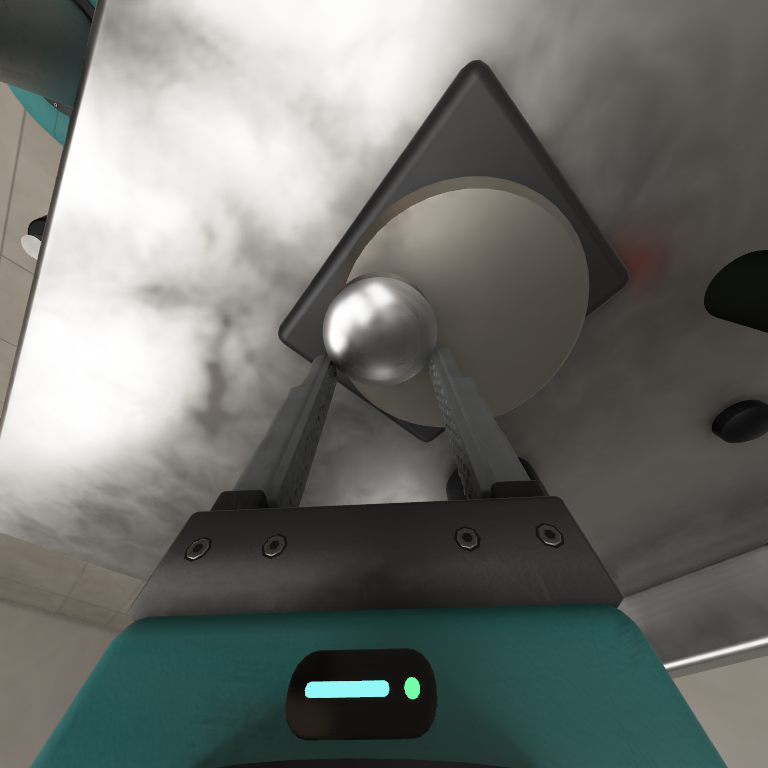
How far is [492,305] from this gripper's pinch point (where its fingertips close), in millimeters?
84

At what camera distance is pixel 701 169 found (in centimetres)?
20.6

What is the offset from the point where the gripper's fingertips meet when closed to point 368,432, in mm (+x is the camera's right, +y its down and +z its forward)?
(-17, 68, 163)

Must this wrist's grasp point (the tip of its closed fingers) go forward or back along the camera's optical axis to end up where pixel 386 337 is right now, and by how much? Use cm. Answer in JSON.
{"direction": "back", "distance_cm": 2.4}

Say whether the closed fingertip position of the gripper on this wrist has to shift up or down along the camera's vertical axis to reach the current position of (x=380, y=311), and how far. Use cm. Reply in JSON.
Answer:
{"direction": "up", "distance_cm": 2.3}

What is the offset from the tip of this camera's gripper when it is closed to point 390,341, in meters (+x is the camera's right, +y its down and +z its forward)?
(0.004, -0.010, -0.023)

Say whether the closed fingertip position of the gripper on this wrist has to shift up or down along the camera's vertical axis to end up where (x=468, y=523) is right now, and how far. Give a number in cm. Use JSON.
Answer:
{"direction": "down", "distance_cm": 3.9}

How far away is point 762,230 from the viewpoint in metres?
0.225

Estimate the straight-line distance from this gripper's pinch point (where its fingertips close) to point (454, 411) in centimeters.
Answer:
7.0

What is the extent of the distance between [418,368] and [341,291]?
2.24 inches

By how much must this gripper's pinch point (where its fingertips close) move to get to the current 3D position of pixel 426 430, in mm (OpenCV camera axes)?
(46, 61, 136)

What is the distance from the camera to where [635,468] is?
1.172 ft

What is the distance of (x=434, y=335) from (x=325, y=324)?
0.056 meters

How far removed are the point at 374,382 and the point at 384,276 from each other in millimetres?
56

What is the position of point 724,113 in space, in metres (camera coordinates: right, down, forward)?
(0.229, -0.182, 0.191)

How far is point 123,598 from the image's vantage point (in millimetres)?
2409

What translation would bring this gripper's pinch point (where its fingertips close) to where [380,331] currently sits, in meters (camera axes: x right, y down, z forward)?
(-0.001, -0.014, -0.026)

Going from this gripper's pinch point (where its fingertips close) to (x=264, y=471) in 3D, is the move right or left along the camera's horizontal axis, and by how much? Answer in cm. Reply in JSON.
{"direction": "left", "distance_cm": 3.5}

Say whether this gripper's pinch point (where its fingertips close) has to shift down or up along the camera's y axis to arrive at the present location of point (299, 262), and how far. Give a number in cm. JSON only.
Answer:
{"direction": "up", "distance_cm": 9.0}

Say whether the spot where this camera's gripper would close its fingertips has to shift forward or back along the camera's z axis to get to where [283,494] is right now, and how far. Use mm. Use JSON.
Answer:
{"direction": "back", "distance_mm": 87}
